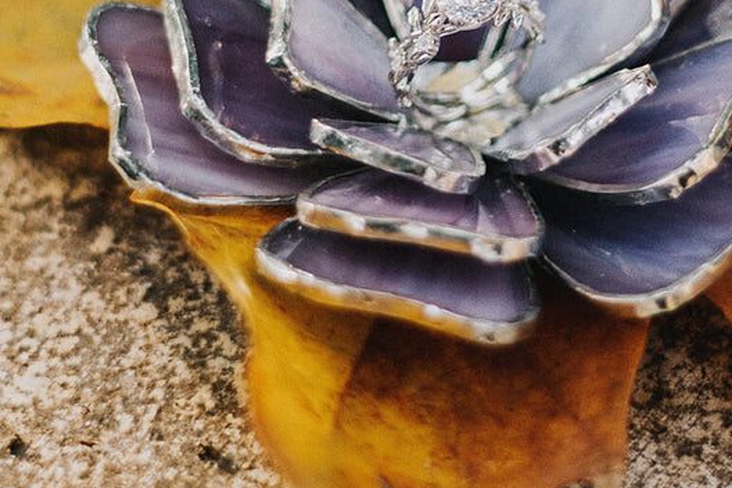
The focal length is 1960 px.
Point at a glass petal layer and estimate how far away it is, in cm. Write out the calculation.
Location: (402, 283)
Edges: (257, 250), (535, 312)
Size in pixels = sqrt((535 - 257)**2 + (312 - 250)**2) = 285 px
Physical size ~ 3.6 cm
Depth = focal length * physical size / size in pixels = 1960 * 3.6 / 285 = 24.8 cm
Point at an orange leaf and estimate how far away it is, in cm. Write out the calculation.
Location: (422, 401)
Edges: (136, 197), (623, 460)
Size in pixels = sqrt((623 - 136)**2 + (460 - 197)**2) = 553 px
Physical size ~ 7.3 cm
Depth = focal length * physical size / size in pixels = 1960 * 7.3 / 553 = 25.9 cm
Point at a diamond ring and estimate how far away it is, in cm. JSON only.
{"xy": [458, 17], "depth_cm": 26.6}
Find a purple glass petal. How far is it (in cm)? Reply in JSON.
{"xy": [673, 230], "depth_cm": 25.6}
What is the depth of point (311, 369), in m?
0.26
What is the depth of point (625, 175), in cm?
25.7
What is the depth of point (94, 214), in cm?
29.6
